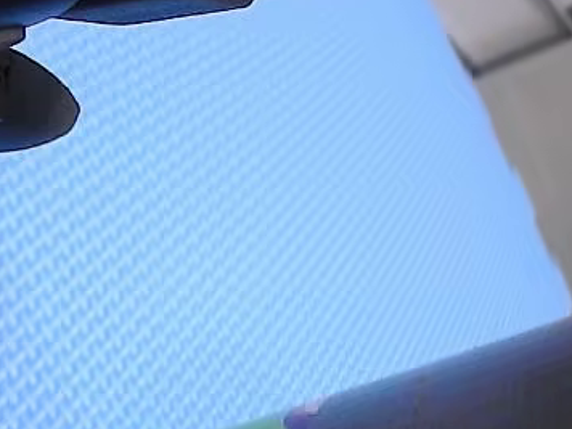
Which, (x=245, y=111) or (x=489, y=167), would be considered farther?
(x=489, y=167)

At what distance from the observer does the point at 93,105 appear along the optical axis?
0.265m

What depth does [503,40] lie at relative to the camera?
2428 mm

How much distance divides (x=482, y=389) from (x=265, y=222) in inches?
6.85

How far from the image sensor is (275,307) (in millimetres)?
305

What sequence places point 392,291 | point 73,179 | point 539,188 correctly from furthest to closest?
1. point 539,188
2. point 392,291
3. point 73,179

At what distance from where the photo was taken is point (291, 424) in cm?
16.9

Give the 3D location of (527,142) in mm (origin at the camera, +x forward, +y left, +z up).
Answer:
(2322, -533, 166)

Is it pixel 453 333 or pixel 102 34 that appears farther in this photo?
pixel 453 333

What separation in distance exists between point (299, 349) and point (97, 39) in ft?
0.339

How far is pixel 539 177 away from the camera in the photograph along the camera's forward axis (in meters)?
2.331

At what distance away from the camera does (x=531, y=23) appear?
2.393 metres

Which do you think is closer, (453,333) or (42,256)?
(42,256)

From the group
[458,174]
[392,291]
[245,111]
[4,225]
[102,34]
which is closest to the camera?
[4,225]

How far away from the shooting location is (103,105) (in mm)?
268

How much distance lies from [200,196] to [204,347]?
45 millimetres

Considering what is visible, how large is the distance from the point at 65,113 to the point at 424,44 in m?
0.352

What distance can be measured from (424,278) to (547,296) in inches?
6.51

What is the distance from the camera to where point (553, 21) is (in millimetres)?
2373

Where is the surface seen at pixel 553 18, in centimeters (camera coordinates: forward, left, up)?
(237.1, -62.0, 46.0)

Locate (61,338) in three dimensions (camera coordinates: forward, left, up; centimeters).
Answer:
(22.4, 4.7, -2.6)

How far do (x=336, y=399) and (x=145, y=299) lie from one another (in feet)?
0.307

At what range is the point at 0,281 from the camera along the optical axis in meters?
0.214
